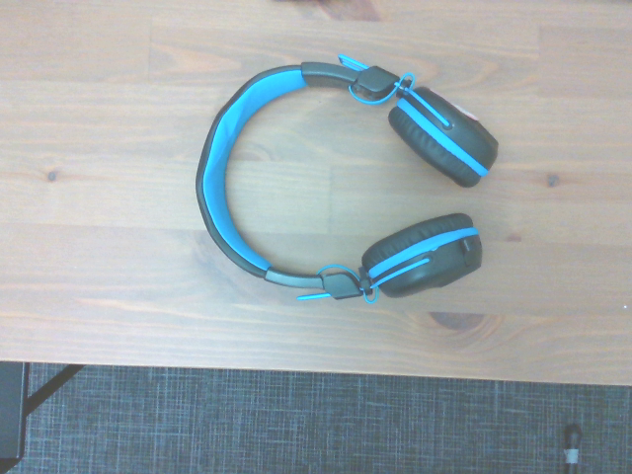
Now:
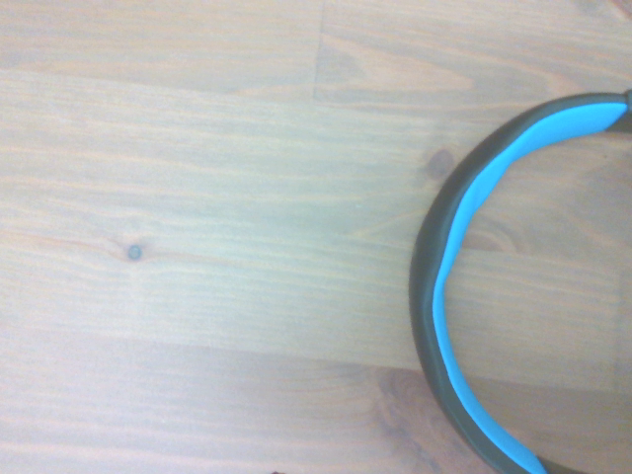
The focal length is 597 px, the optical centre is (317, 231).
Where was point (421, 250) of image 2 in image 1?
[200, 158]
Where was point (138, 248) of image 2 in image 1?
[53, 174]
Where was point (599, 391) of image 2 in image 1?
[320, 234]
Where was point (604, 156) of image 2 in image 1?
[318, 101]
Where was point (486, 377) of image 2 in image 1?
[256, 231]
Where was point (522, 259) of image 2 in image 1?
[274, 163]
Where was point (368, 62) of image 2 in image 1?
[179, 57]
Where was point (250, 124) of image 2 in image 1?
[112, 98]
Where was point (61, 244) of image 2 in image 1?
[11, 174]
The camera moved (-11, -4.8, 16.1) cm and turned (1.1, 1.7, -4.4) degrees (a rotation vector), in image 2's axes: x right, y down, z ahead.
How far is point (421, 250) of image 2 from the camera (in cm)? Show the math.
In image 1: (200, 158)
Lens distortion: small
With the camera's turn undone = (200, 158) rotated by (-1.1, -1.7, 4.4) degrees = (187, 160)
Shift in x = 187 - 421 = -234 px
Pixels from centre = 187 - 317 = -130 px
Depth = (focal length * move right - pixels from centre * move ahead) / shift = (597 * (-11) - (-130) * 16.1) / (-234) = (-6567 - (-2093)) / (-234) = -4474 / (-234) = 19.1 cm
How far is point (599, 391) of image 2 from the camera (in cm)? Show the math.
In image 1: (320, 234)
Lens distortion: small
With the camera's turn undone = (320, 234) rotated by (-1.1, -1.7, 4.4) degrees = (302, 245)
Shift in x = 302 - 599 = -297 px
Pixels from centre = 302 - 317 = -15 px
Depth = (focal length * move right - pixels from centre * move ahead) / shift = (597 * (-11) - (-15) * 16.1) / (-297) = (-6567 - (-241.5)) / (-297) = -6325.5 / (-297) = 21.3 cm
